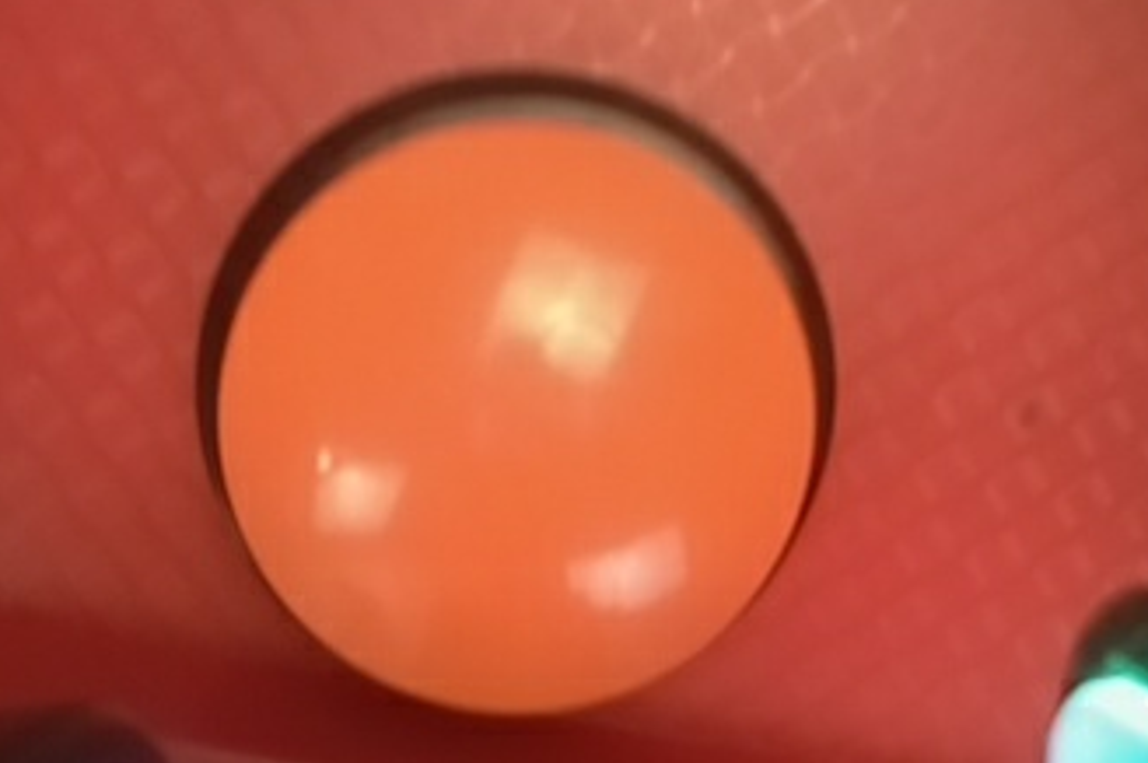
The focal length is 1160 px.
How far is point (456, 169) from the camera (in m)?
0.133
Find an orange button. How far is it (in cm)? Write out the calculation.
Pixel: (523, 379)
Edges: (518, 89), (518, 712)
Span in the image = 712 - 89 = 623 px
Actual span ~ 7.6 cm
Depth = focal length * actual span / span in the image = 1160 * 7.6 / 623 = 14.2 cm
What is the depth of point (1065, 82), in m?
0.170
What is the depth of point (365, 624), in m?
0.138
